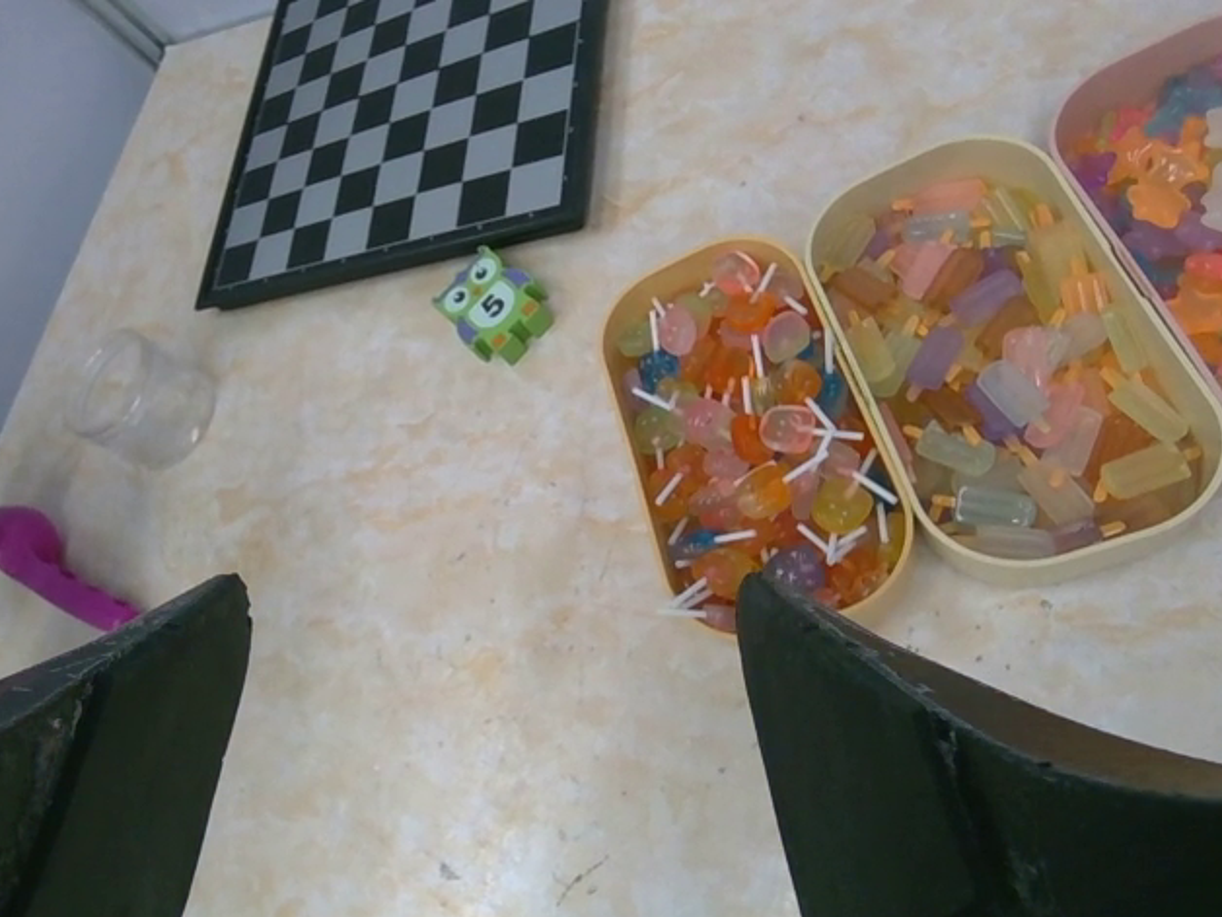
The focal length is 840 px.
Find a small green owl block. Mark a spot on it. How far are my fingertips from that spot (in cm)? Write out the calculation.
Where the fingertips would meet: at (491, 589), depth ≈ 14.9 cm
Small green owl block: at (493, 302), depth ≈ 49.1 cm
Forward = object depth − fingertip depth = 49.1 − 14.9 = 34.2 cm
Right of the fingertips ≈ -0.8 cm
Down from the fingertips ≈ -12.0 cm
Total distance = √(forward² + right² + down²) = √(34.2² + (-0.8)² + (-12.0)²) = 36.3 cm
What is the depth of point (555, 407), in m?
0.47
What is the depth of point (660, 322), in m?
0.41
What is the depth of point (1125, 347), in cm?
31.4
